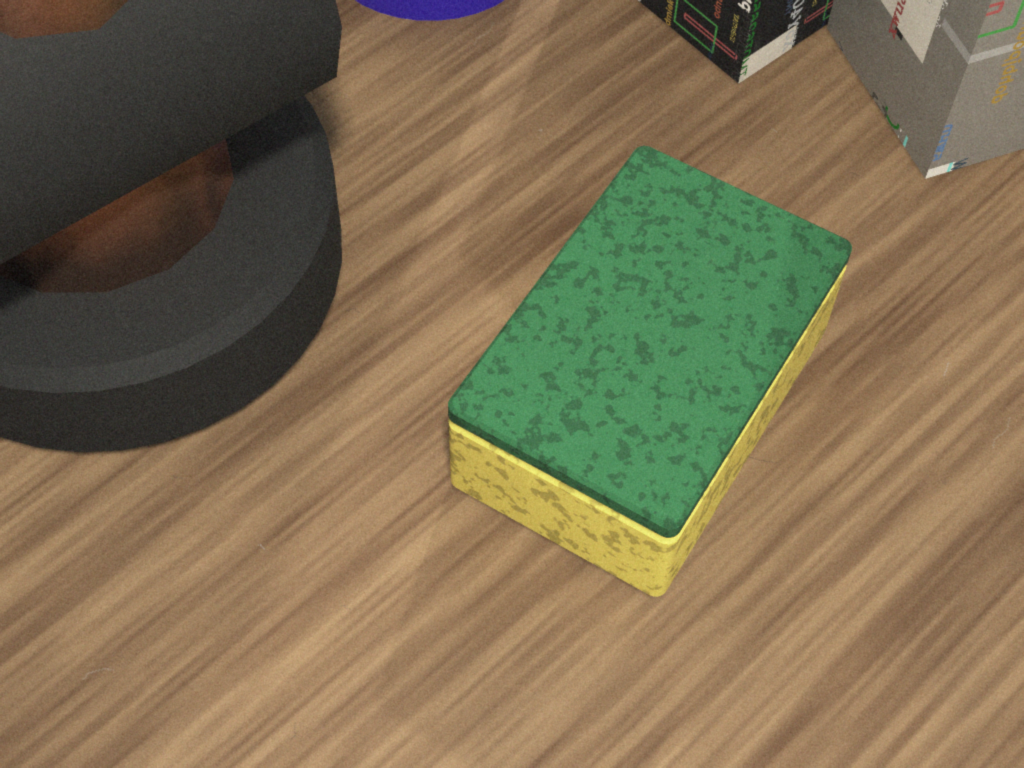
Along the camera's viewing axis, the spot at (11, 126) is 29.5 centimetres out.
The distance between the lens and the sponge seen at (644, 367) is 35.3 centimetres.
The actual distance between the sponge seen at (644, 367) and the spot at (505, 451) is close to 3.6 centimetres.
Looking at the spot at (970, 133) and the spot at (504, 435), the camera sits closer to the spot at (504, 435).
The spot at (502, 252) lies at a distance from the spot at (11, 126) of about 15.1 centimetres.
A string stretched from the spot at (807, 242) to the spot at (970, 133) would measure 7.7 centimetres.
